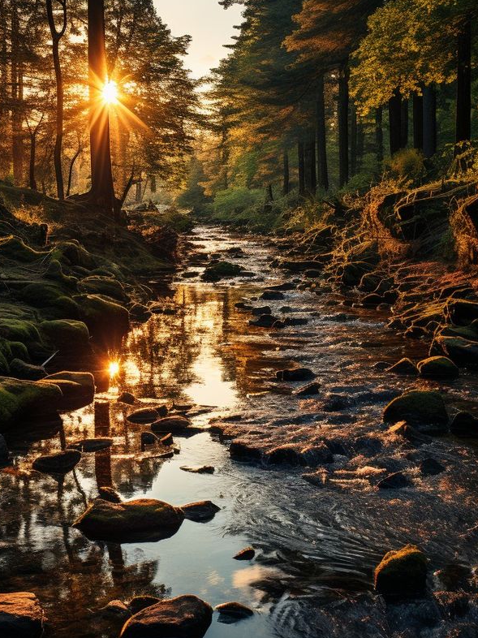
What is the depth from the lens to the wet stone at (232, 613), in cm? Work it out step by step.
Opposite edges: (217, 618), (252, 610)
True span parallel to the image plane ≈ 19.7 cm
Span in the image = √((252 − 217)² + (618 − 610)²) = 36 px
Focal length ≈ 690 px
Distance = focal length × true span ÷ span in the image = 690 × 19.7 ÷ 36 = 377.6 cm
